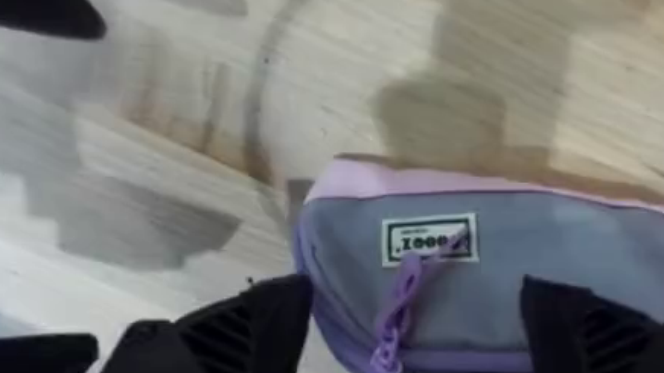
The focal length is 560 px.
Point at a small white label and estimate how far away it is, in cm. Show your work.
Location: (422, 233)
Endpoints: (382, 242), (475, 237)
Apparent span = √((475 - 382)² + (242 - 237)²) = 93 px
Real span ≈ 3.8 cm
Depth = focal length · real span / apparent span = 560 · 3.8 / 93 = 22.9 cm
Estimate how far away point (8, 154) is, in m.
0.279
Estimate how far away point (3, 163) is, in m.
0.281
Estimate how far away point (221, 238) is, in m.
0.289
